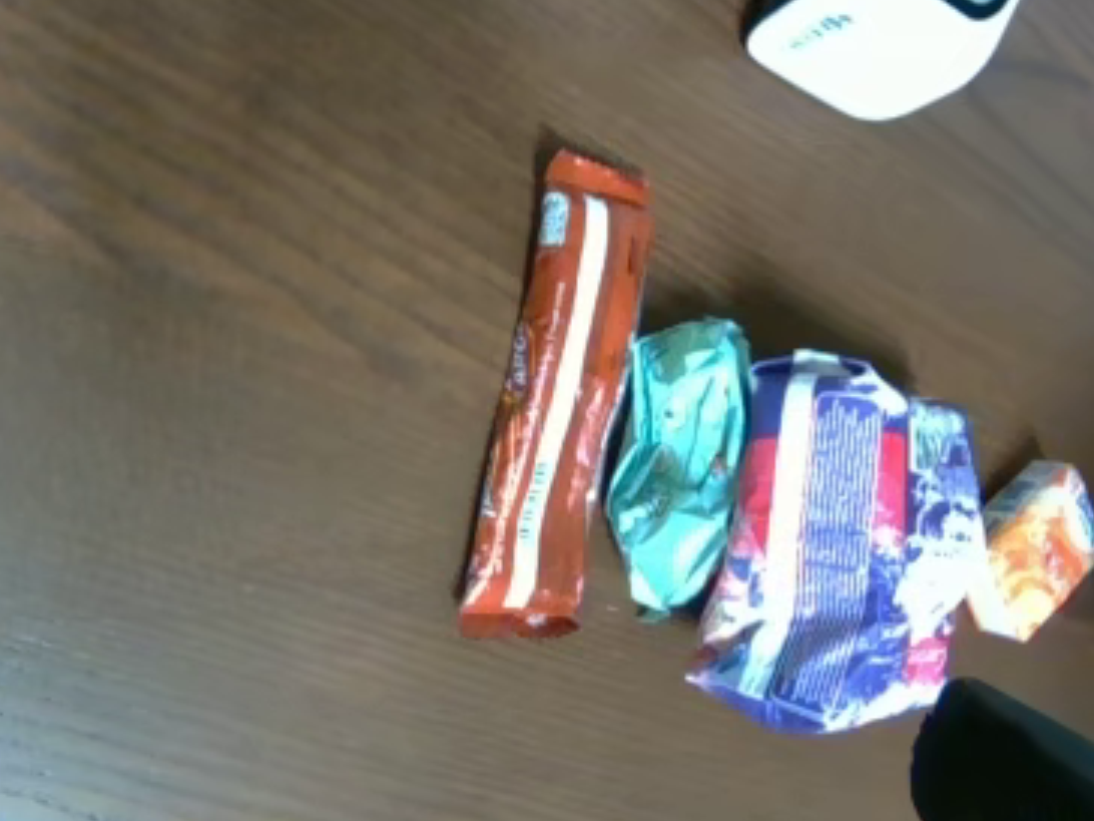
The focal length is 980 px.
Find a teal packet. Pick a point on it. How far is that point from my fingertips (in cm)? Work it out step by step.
Where the fingertips would meet: pixel (437, 733), depth ~ 9.5 cm
Teal packet: pixel (674, 473), depth ~ 36.3 cm
Ahead = object depth - fingertip depth = 36.3 - 9.5 = 26.8 cm
Right of the fingertips ~ 8.5 cm
Down from the fingertips ~ -0.2 cm
Distance = sqrt(ahead**2 + right**2 + down**2) = sqrt(26.8**2 + 8.5**2 + (-0.2)**2) = 28.1 cm
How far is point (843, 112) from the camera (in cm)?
43.2
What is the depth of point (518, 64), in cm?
36.3
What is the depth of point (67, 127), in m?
0.297
